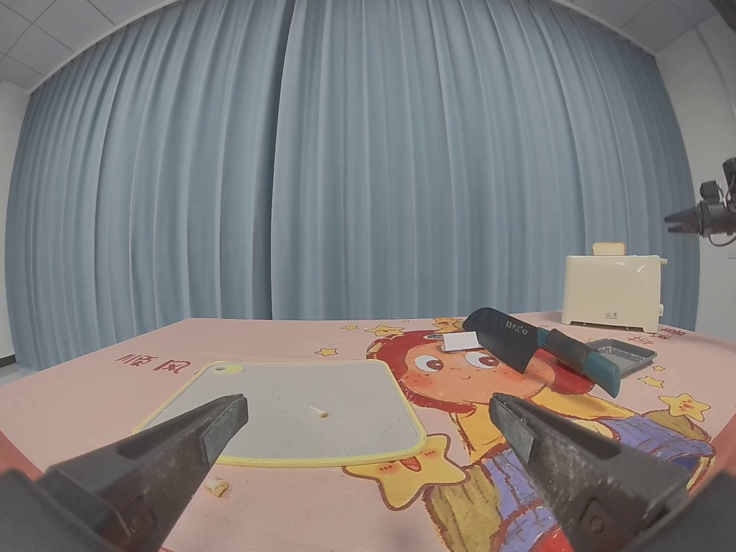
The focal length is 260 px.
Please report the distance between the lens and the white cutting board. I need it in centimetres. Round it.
About 23 centimetres

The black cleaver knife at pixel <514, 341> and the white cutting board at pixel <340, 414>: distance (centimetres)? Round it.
About 25 centimetres

